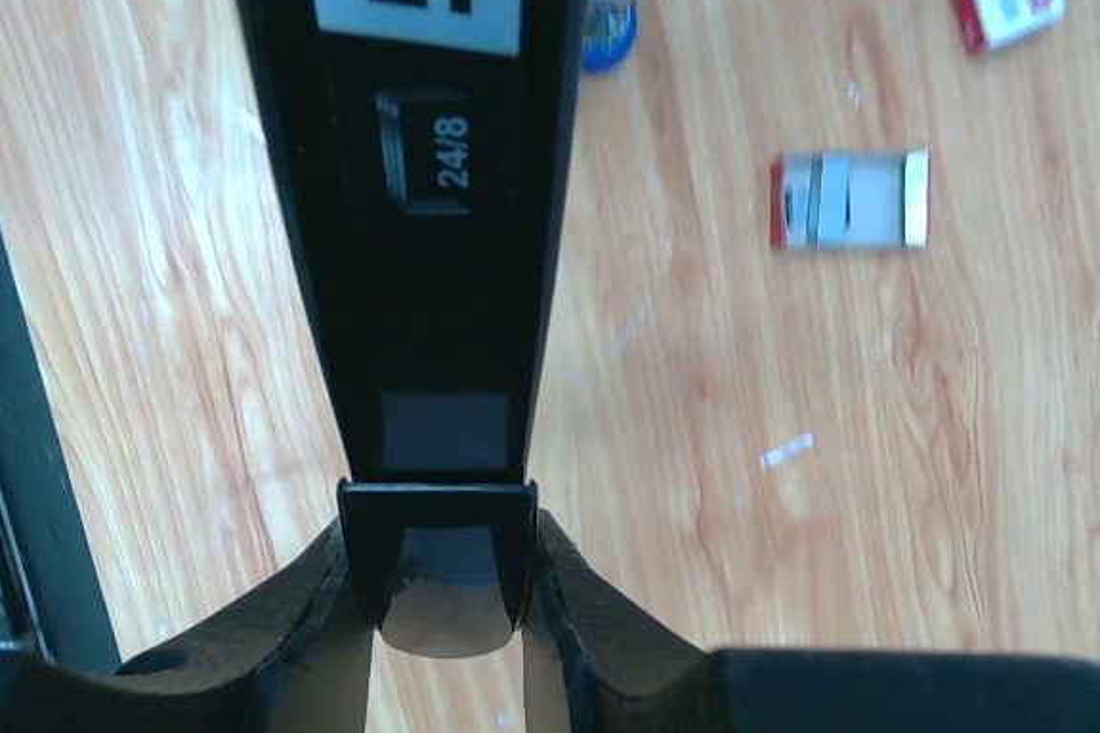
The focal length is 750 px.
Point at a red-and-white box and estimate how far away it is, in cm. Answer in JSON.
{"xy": [999, 8], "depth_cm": 31.1}
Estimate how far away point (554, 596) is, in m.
0.096
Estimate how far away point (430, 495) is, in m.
0.095
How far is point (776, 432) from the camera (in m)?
0.327
